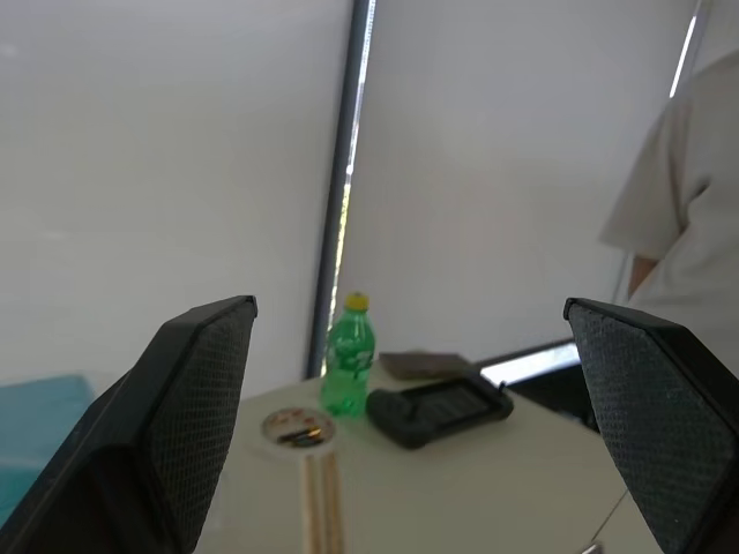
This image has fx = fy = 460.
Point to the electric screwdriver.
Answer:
I don't see any electric screwdriver in this image.
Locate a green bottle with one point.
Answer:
(344, 367)
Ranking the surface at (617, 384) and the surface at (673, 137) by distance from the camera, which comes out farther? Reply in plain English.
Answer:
The surface at (673, 137) sits farther back.
